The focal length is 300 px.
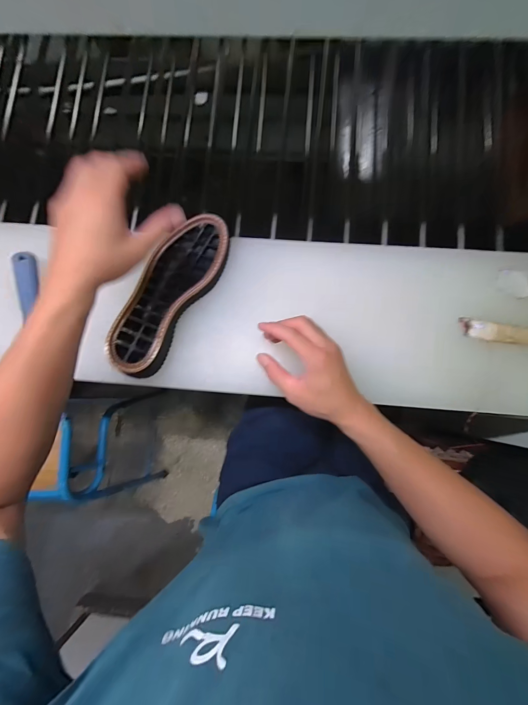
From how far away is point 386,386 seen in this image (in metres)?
0.505

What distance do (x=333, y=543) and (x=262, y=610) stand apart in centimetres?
9.3

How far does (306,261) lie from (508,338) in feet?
1.051

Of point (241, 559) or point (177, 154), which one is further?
point (177, 154)

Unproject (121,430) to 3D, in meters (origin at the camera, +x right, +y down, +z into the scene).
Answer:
(-0.561, 0.307, 1.176)

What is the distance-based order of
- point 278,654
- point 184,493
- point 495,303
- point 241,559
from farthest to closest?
1. point 184,493
2. point 495,303
3. point 241,559
4. point 278,654

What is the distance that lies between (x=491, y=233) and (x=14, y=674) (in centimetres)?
75.3

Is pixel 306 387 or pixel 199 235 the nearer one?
pixel 306 387

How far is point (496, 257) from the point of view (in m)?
0.433

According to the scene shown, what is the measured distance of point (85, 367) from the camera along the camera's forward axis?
453mm

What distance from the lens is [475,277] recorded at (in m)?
0.436

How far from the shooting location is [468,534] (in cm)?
31.0

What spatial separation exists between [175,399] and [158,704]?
103.3cm

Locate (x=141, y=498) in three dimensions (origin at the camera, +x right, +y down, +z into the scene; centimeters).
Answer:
(-46.5, 55.5, 113.7)

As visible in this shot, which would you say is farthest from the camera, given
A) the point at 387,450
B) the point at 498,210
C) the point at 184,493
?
the point at 184,493

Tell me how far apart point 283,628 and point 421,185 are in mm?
619

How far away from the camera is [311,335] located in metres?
0.374

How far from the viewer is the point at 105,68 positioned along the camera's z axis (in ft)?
1.306

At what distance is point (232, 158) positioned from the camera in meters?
0.506

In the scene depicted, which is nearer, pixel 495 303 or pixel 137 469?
pixel 495 303

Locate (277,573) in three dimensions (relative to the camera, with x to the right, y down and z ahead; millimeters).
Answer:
(12, 199, 268)

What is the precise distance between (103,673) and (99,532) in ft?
3.802

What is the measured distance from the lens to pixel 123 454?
1180 mm
